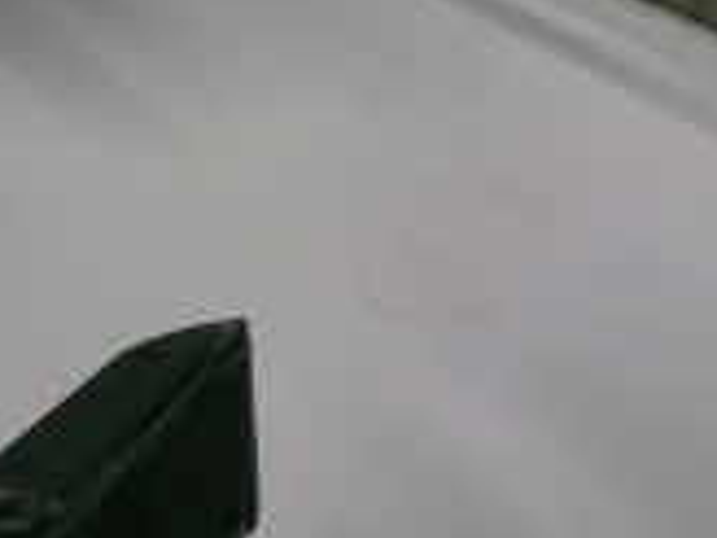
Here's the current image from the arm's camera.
How far away from the viewer does the spot at (x=85, y=50) sit? Roughly is fine. Tell me briefly. -> Roughly 29 centimetres from the viewpoint.
nearer the camera? the spot at (x=426, y=369) or the spot at (x=120, y=168)
Tell me briefly. -> The spot at (x=426, y=369) is the nearer one.
How far back from the lens is the spot at (x=531, y=369)? Roughly is fine. Tell me briefly. -> Looks like 17 centimetres.
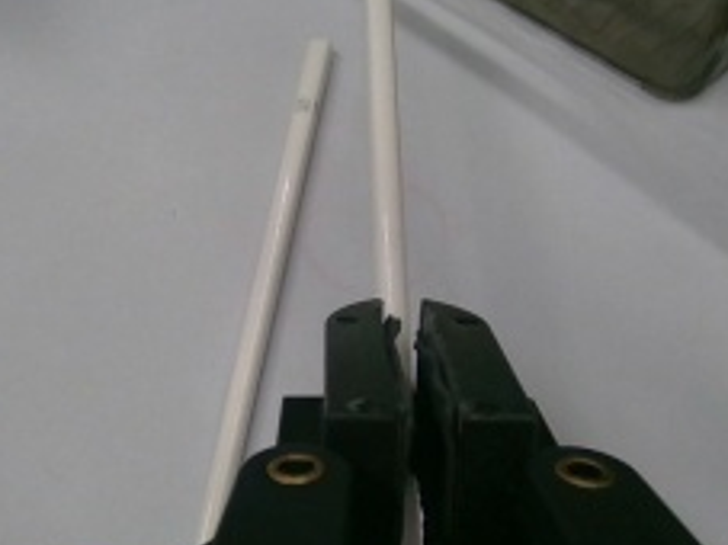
How far away from the viewer does the spot at (x=713, y=527) sit? Roughly is fine. Tell me briefly. -> Roughly 15 centimetres from the viewpoint.
nearer the camera? the spot at (x=495, y=14) or the spot at (x=62, y=270)
Tell me briefly. -> The spot at (x=62, y=270) is the nearer one.
How far back from the lens is the spot at (x=136, y=536)? Roughly is fine. Tell me briefly. -> Looks like 15 centimetres.
